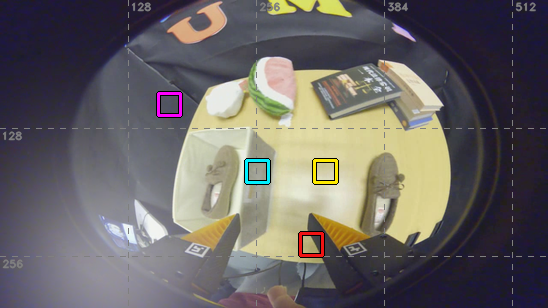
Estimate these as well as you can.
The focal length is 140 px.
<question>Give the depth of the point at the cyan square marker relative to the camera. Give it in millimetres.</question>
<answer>272 millimetres</answer>
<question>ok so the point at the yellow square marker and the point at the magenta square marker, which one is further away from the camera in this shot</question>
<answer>the point at the magenta square marker</answer>
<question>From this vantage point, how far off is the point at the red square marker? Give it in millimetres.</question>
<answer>287 millimetres</answer>
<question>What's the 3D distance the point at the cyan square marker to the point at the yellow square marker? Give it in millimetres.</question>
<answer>180 millimetres</answer>
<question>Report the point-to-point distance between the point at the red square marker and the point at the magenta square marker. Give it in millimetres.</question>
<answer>1158 millimetres</answer>
